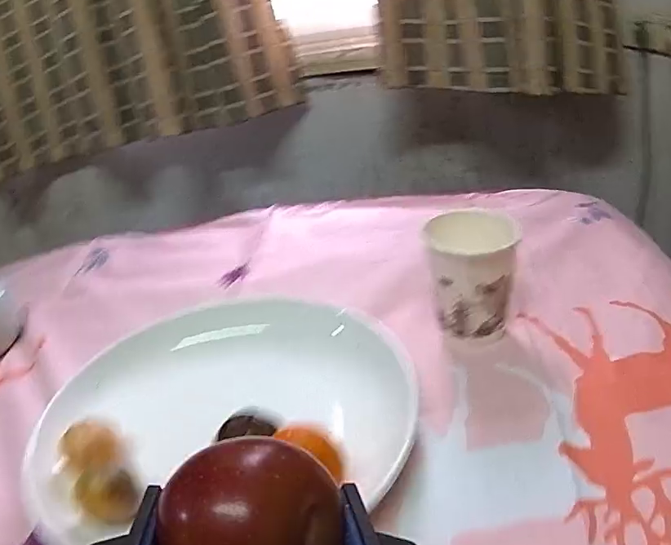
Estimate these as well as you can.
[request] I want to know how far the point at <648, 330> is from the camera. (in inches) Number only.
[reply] 13.0
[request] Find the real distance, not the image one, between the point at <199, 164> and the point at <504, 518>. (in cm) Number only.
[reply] 97.0
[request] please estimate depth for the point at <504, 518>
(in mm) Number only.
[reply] 229
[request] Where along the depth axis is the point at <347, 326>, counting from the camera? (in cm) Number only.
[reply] 36.2
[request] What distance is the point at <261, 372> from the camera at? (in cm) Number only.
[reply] 35.9
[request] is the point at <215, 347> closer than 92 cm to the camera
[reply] Yes.
